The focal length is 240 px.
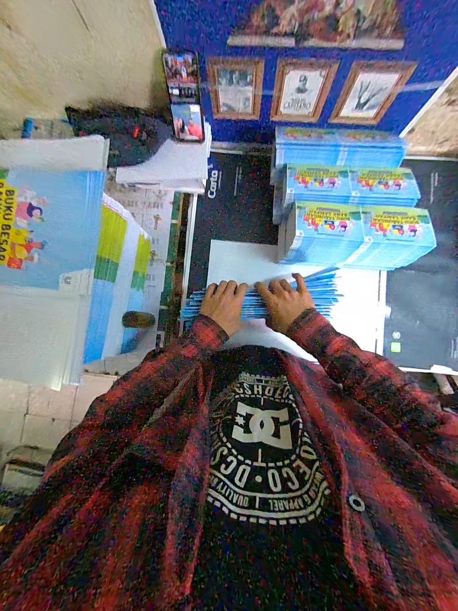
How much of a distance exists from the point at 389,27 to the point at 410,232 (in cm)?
37.0

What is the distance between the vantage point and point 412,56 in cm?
45.9

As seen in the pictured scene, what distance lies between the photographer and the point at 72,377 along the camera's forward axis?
0.405 m

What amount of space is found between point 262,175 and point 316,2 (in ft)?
1.113

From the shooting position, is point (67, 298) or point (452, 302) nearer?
point (67, 298)

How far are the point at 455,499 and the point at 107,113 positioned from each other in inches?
33.55

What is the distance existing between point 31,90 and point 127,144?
0.306m

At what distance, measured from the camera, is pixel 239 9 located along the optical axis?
0.423 metres

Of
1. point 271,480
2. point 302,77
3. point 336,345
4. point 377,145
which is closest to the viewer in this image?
point 271,480

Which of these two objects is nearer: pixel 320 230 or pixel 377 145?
pixel 320 230

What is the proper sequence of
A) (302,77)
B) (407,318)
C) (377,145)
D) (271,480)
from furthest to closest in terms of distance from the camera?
(407,318) > (377,145) > (302,77) > (271,480)

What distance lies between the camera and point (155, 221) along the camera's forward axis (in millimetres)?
687

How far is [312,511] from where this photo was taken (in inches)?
7.90

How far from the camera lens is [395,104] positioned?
0.559 meters

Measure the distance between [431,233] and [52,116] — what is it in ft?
3.381

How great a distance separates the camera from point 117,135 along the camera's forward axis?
1.916 ft

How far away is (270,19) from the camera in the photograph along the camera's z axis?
16.90 inches

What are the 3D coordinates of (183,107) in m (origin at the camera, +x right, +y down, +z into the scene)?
(-0.108, -0.468, 0.564)

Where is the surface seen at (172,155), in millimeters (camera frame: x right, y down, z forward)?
(-153, -406, 646)

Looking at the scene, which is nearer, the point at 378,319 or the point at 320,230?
the point at 320,230

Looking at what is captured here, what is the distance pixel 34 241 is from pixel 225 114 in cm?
55.2

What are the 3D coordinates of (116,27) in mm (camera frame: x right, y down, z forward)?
(-223, -549, 472)

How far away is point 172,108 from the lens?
56.5 centimetres
